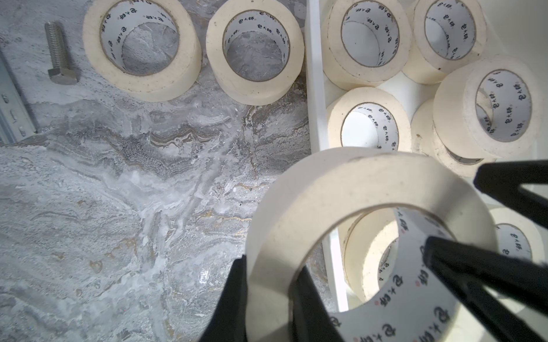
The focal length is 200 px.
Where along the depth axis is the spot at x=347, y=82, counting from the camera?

25.5 cm

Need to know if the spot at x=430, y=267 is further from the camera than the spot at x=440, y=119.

no

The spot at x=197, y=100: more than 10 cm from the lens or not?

yes

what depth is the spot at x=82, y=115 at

23.0 cm

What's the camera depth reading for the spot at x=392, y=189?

7.8 cm

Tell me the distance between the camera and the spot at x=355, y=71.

24.0 cm

